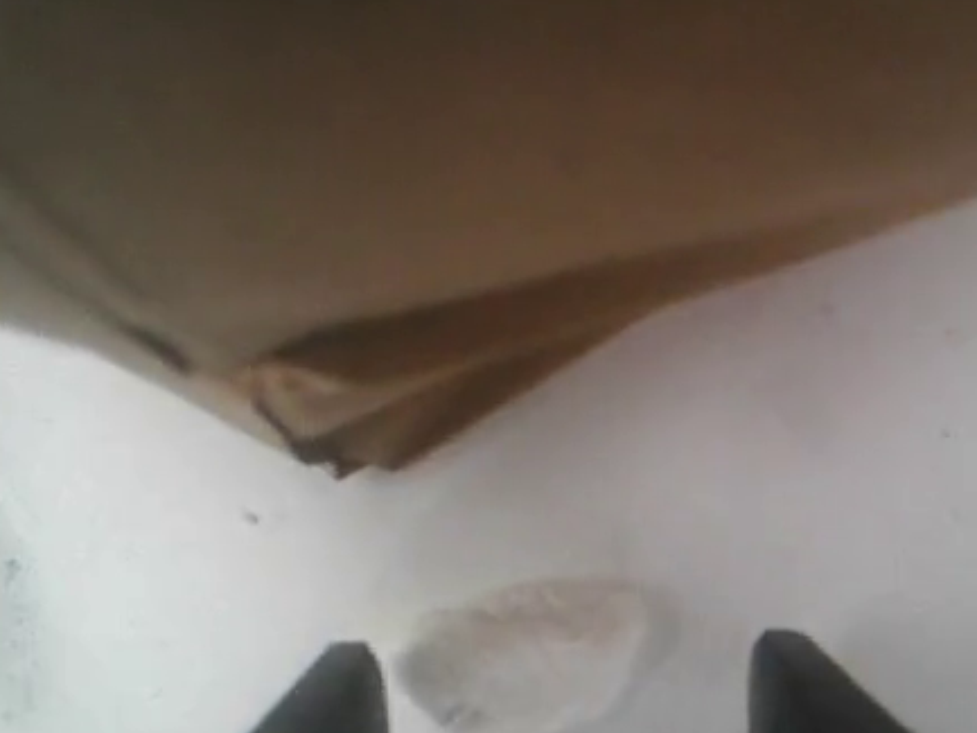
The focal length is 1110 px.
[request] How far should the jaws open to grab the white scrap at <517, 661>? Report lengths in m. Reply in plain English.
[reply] From the image, the width of the white scrap at <517, 661> is estimated at 0.019m.
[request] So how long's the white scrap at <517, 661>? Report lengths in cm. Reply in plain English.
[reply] Judging from the image, the white scrap at <517, 661> is about 3.4cm long.
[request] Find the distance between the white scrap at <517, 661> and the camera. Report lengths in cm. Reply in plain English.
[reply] The range from the camera to the white scrap at <517, 661> is 13.8cm.
